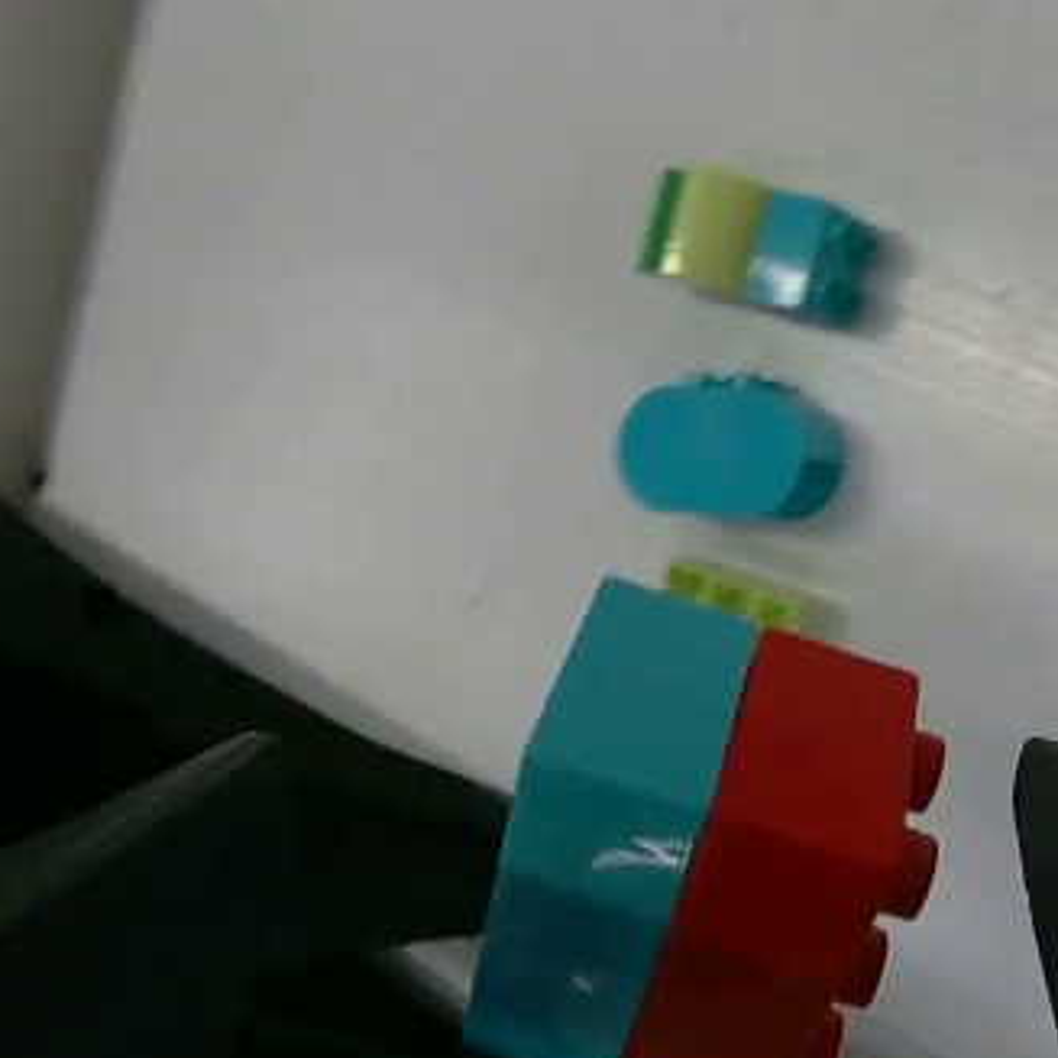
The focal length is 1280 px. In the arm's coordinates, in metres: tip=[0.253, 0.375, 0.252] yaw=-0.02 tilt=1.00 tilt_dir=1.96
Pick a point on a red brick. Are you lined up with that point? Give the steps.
Red brick: at (800, 875)
Spot straight below the gripper: (648, 768)
Offset right in the image ~ 0.021 m
Offset up in the image ~ -0.010 m
Image right, in the arm's axes = (cos(yaw), sin(yaw)) = (cos(-0.02), sin(-0.02)) = (1.000, -0.020)
Image up, in the arm's axes = (-sin(yaw), cos(yaw)) = (0.020, 1.000)
Move = offset right * image right + offset up * image up = 0.021 * (1.000, -0.020) + (-0.010) * (0.020, 1.000) = (0.021, -0.010) m
New position = tip + move = (0.253, 0.375) + (0.021, -0.010) = (0.274, 0.365) m
Length of the move = sqrt(0.021**2 + (-0.010)**2) = 0.023 m
Lined up (within 0.02 m)? 0.023 >= 0.02, so no
